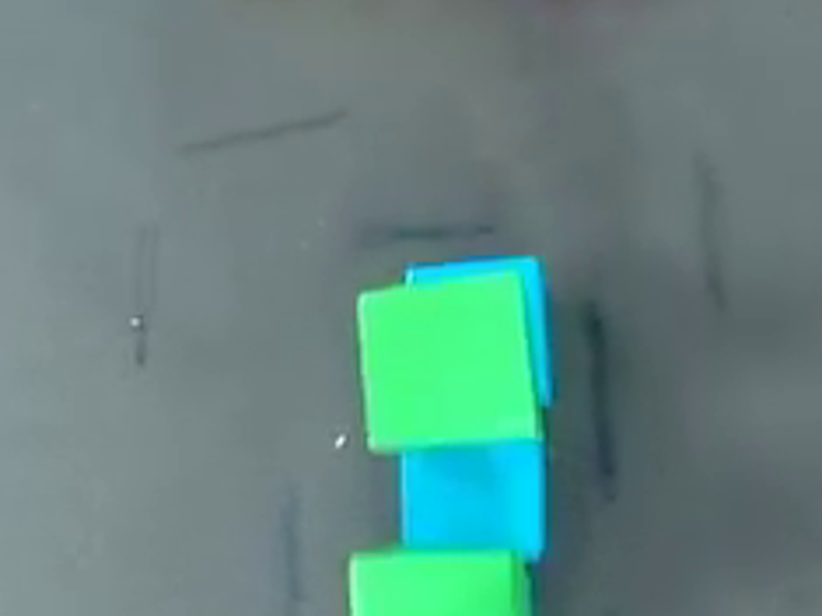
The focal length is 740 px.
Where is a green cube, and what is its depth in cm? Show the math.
Position in the image: (445, 362)
Endpoints: (361, 371), (529, 355)
Apparent size = √((529 − 361)² + (371 − 355)²) = 169 px
True size ≈ 3.0 cm
Distance = focal length × true size / apparent size = 740 × 3.0 / 169 = 13.1 cm
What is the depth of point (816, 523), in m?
0.179
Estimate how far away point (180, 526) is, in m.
0.194
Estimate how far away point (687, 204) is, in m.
0.189
